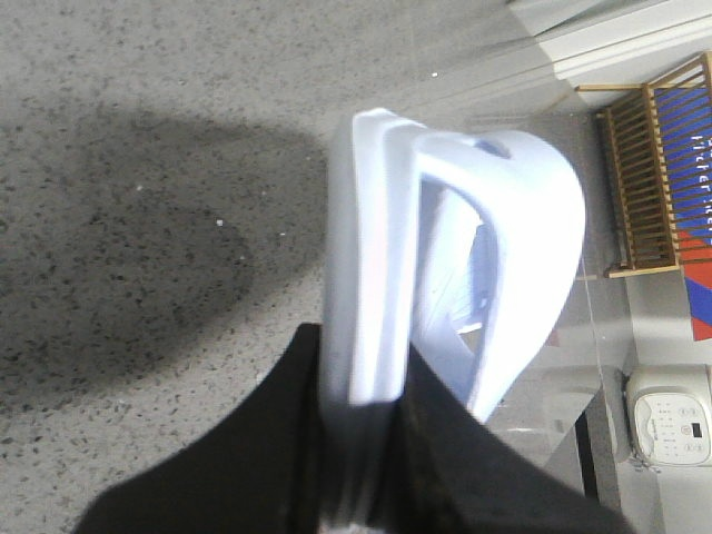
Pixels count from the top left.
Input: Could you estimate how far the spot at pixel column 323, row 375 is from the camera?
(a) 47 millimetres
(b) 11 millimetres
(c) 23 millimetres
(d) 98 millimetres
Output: (d) 98 millimetres
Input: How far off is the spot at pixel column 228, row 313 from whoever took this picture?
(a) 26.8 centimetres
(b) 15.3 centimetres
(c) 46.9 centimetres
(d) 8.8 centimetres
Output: (a) 26.8 centimetres
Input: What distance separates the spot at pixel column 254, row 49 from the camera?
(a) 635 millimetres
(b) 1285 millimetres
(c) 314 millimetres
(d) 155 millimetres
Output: (c) 314 millimetres
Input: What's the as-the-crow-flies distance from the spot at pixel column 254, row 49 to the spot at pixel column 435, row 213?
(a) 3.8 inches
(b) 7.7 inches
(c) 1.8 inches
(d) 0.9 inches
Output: (b) 7.7 inches
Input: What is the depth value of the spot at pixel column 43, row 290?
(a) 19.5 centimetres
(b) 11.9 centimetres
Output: (a) 19.5 centimetres
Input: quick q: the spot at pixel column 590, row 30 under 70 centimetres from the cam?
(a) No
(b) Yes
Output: (a) No
